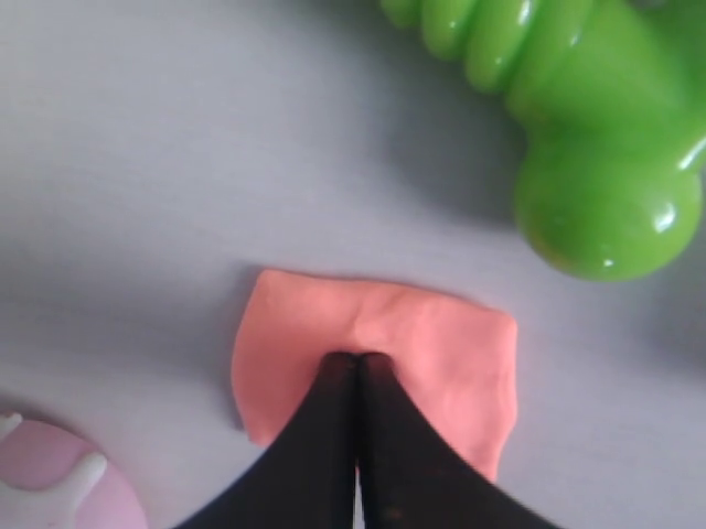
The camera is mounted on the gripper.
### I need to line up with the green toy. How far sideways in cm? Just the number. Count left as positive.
-3.2

